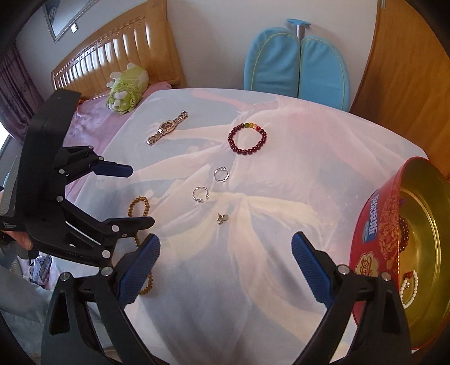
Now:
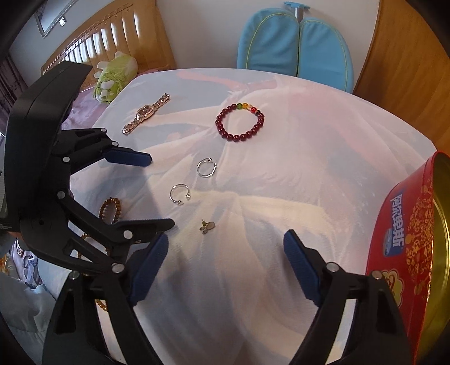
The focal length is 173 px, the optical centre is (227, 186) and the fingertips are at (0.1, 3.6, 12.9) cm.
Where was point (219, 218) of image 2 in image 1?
[231, 213]
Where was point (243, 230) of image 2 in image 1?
[250, 221]
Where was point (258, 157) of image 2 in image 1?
[261, 167]
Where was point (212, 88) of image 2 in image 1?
[222, 107]
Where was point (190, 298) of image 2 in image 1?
[206, 275]
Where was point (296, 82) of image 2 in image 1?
[295, 103]
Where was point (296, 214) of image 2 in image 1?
[290, 210]
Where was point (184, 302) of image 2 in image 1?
[200, 279]
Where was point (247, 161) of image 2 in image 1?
[252, 169]
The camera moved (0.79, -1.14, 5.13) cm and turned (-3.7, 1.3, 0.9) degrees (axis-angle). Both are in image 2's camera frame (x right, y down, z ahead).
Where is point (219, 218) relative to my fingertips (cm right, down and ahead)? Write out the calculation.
In image 1: (231, 213)
Lens distortion: too large to triangulate
Depth ≈ 15.8 cm
Right of the camera = (x - centre x) * depth / focal length = (219 - 227) * 15.8 / 173 = -0.7 cm
Down from the camera = (y - centre y) * depth / focal length = (218 - 186) * 15.8 / 173 = 2.9 cm
Offset = (right, down, depth) - fingertips = (-0.7, 2.9, 15.8) - (0.1, 3.6, 12.9) = (-0.8, -0.7, 2.9) cm
Between the fingers? no
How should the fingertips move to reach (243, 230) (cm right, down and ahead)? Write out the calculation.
In image 1: (250, 221)
Lens distortion: small
Without the rotation = (250, 221) rotated by (3.7, -1.3, -0.9) degrees = (246, 209)
Parallax in y = 209 - 230 = -21 px
Pixels from centre = 209 - 186 = 23 px
Depth = (focal length * move down - pixels from centre * move ahead) / parallax = (173 * (-1.14) - 23 * 5.13) / (-21) = (-197.22 - 117.99) / (-21) = -315.21 / (-21) = 15.0 cm
Right of the camera = (x - centre x) * depth / focal length = (243 - 227) * 15.0 / 173 = 1.4 cm
Down from the camera = (y - centre y) * depth / focal length = (230 - 186) * 15.0 / 173 = 3.8 cm
Offset = (right, down, depth) - fingertips = (1.4, 3.8, 15.0) - (0.1, 3.6, 12.9) = (1.3, 0.2, 2.1) cm
Between the fingers? no
